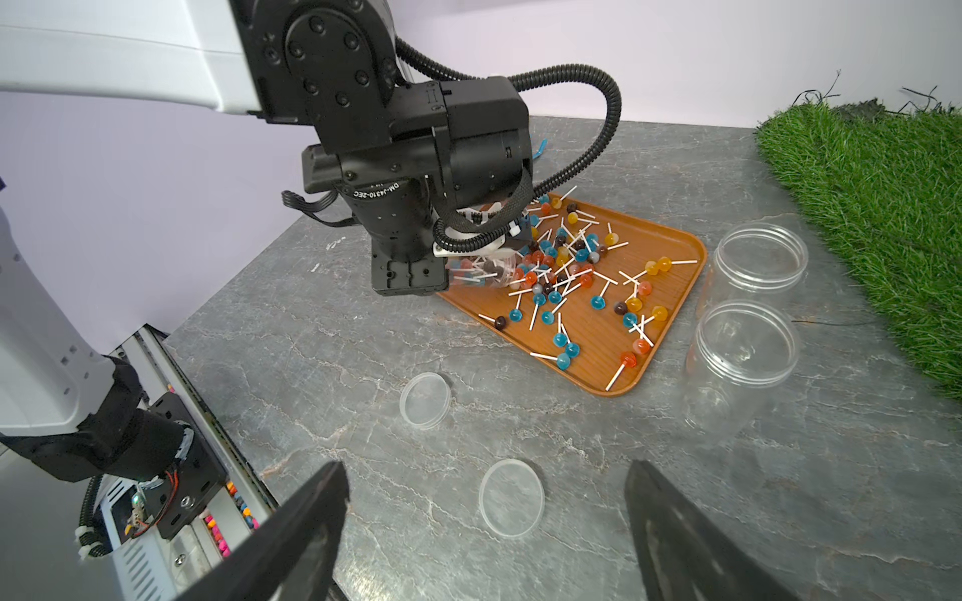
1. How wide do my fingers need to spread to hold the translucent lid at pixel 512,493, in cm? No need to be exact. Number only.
6
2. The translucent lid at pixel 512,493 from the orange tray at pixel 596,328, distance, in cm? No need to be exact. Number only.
18
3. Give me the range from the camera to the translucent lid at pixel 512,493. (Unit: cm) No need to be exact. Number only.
29
